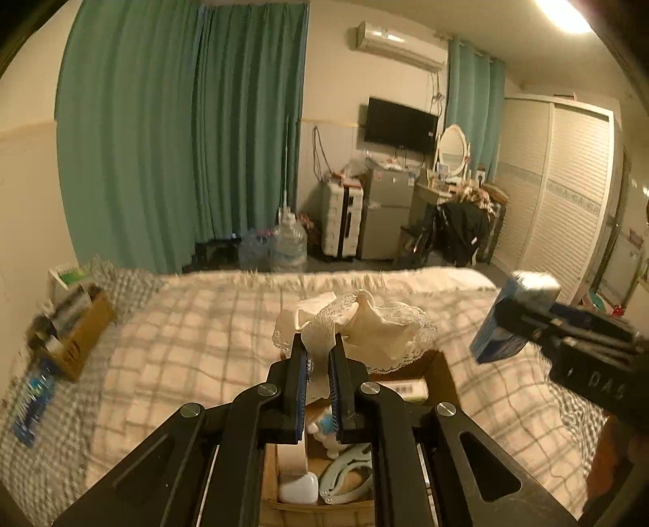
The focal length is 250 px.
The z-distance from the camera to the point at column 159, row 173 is 123.3 cm.
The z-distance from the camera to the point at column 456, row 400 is 23.8 cm.
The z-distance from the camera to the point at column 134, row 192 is 96.7 cm.
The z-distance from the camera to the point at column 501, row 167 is 205.2 cm.
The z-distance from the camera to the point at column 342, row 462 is 26.0 cm.
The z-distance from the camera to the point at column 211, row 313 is 44.2 cm.
